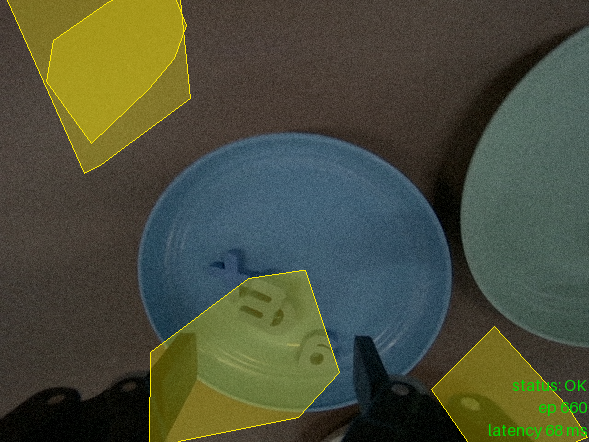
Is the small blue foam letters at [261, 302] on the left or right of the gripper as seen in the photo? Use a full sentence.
The small blue foam letters at [261, 302] lie to the gripper's left.
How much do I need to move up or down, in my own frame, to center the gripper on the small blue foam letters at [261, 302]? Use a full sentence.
For the arm to point straight at the small blue foam letters at [261, 302], its up/down shift in the gripper's own frame is 0.004 m up.
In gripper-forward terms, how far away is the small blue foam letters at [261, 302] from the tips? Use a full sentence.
The fingertips would come level with the small blue foam letters at [261, 302] after a forward move of 0.074 m.
